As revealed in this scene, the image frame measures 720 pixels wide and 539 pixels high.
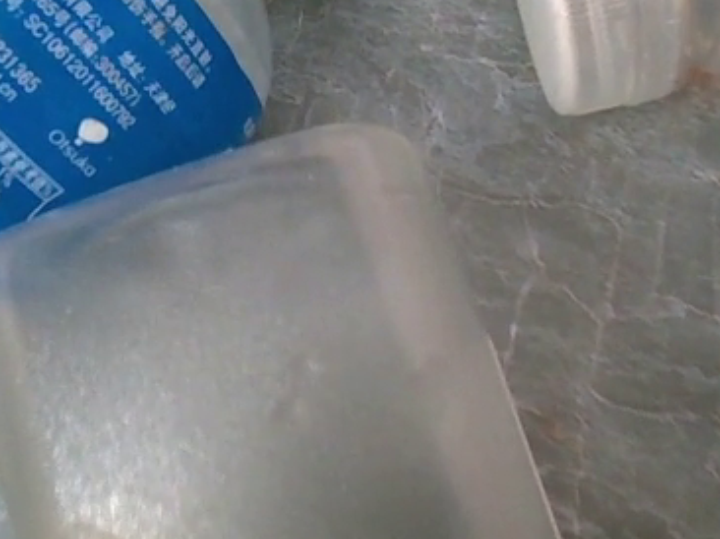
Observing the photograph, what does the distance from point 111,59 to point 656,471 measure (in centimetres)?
10.1

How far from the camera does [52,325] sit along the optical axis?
0.270ft

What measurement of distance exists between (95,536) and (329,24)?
0.10 m

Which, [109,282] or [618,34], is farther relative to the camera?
[618,34]

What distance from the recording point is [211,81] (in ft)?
0.34

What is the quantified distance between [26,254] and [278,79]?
0.239 ft

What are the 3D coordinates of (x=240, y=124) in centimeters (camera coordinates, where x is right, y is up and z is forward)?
(-1.6, 2.0, 11.0)

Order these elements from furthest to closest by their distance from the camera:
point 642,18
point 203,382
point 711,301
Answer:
point 711,301 > point 642,18 > point 203,382

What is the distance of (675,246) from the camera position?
13.1cm

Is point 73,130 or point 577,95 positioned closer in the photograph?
point 73,130

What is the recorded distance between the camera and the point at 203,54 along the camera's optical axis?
0.329 ft

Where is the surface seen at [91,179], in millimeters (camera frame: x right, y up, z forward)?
(-33, 11, 99)

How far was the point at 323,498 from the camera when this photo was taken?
3.06 inches

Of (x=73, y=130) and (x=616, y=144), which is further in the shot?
(x=616, y=144)

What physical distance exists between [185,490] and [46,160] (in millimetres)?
44

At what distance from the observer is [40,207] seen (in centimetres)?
9.7

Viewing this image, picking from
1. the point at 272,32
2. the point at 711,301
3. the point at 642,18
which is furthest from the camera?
the point at 272,32

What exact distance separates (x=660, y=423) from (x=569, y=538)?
2.4 cm

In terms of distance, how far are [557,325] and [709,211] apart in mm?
34

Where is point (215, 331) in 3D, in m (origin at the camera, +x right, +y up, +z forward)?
(-0.015, -0.007, 0.082)

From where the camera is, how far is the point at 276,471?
3.08 inches

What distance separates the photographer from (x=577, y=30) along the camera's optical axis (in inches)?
4.30

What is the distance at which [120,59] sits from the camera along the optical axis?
0.09m
